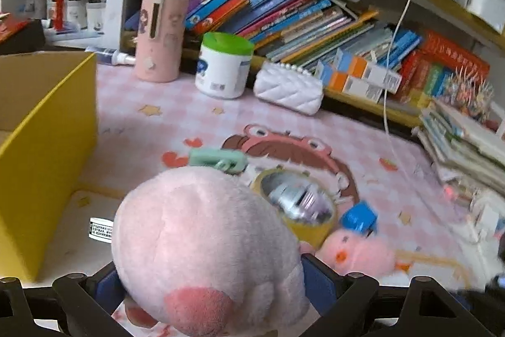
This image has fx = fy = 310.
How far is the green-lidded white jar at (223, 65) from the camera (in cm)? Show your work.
Real span: about 9.0 cm
Opposite edges: (197, 60), (249, 71)
Apparent span = sqrt((249 - 197)^2 + (71 - 60)^2) = 53 px
Distance = focal length * real span / apparent span = 310 * 9.0 / 53 = 52.6 cm
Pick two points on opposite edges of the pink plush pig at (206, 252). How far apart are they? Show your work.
Real span: about 6.4 cm
Opposite edges: (192, 166), (220, 336)
Apparent span = sqrt((220 - 192)^2 + (336 - 166)^2) = 172 px
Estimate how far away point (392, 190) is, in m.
0.422
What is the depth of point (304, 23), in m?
0.570
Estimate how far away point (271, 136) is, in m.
0.462
